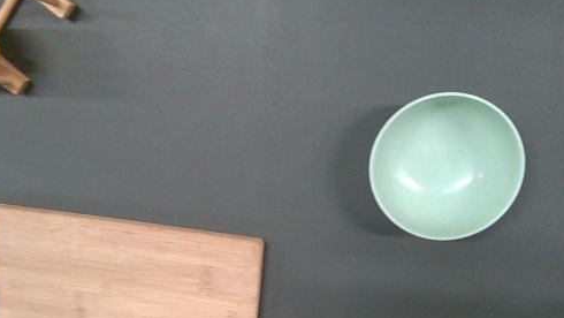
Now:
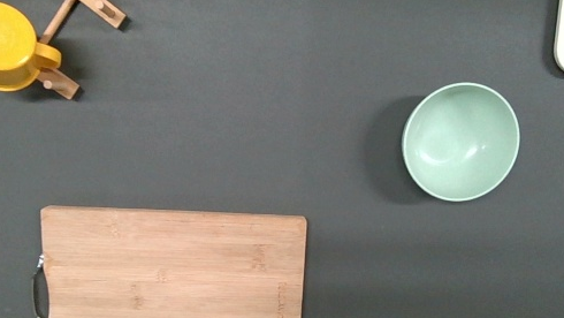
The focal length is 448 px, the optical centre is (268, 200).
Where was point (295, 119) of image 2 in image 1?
[254, 126]
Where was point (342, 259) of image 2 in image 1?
[304, 292]
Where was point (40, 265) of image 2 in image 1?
out of view
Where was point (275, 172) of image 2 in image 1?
[231, 185]
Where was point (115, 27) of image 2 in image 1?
[61, 17]
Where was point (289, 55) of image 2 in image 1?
[250, 52]
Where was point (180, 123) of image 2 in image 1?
[129, 125]
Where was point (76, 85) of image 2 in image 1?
[24, 79]
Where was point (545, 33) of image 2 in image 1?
out of view
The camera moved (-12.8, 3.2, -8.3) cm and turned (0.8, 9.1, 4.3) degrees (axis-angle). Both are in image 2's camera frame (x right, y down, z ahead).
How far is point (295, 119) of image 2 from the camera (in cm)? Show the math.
In image 1: (254, 126)
Lens distortion: small
Without the rotation = (254, 126) rotated by (-0.8, -9.1, -4.3) degrees = (177, 135)
Shift in x = 177 - 295 = -118 px
Pixels from centre = 177 - 268 = -91 px
Depth = (focal length * move right - pixels from centre * move ahead) / shift = (448 * (-12.8) - (-91) * (-8.3)) / (-118) = (-5734.4 - 755.3) / (-118) = -6489.7 / (-118) = 55.0 cm
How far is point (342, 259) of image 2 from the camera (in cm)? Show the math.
In image 1: (304, 292)
Lens distortion: small
Without the rotation = (304, 292) rotated by (-0.8, -9.1, -4.3) degrees = (240, 298)
Shift in x = 240 - 342 = -102 px
Pixels from centre = 240 - 268 = -28 px
Depth = (focal length * move right - pixels from centre * move ahead) / shift = (448 * (-12.8) - (-28) * (-8.3)) / (-102) = (-5734.4 - 232.4) / (-102) = -5966.8 / (-102) = 58.5 cm
